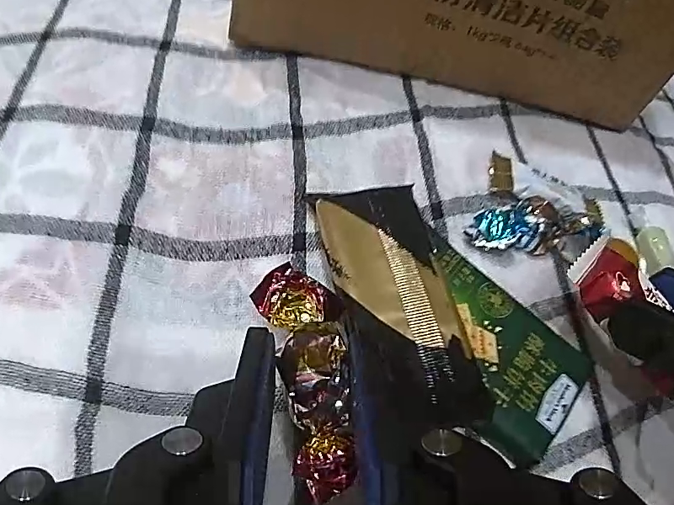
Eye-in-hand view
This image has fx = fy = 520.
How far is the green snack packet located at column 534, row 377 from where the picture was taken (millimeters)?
approx. 152 mm
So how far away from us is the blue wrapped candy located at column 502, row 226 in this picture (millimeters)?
approx. 188 mm
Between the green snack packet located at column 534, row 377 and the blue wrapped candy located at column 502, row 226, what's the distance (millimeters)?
approx. 60 mm
